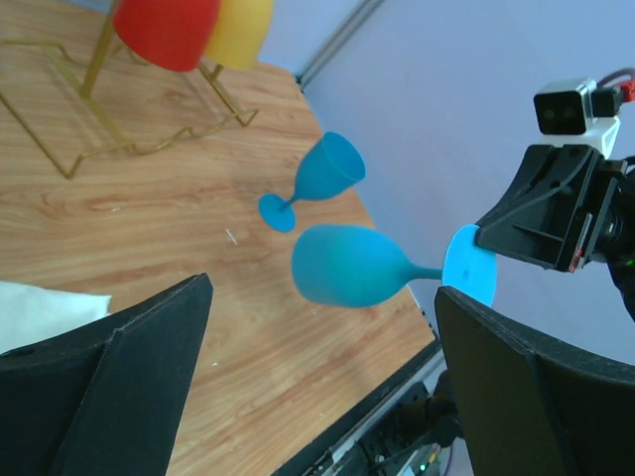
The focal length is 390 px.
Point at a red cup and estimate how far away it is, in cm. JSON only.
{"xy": [169, 32], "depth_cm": 34.3}
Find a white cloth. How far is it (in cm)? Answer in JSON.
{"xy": [36, 314], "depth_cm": 33.6}
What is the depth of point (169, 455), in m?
0.115
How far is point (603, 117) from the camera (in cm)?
31.5
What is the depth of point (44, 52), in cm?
49.5
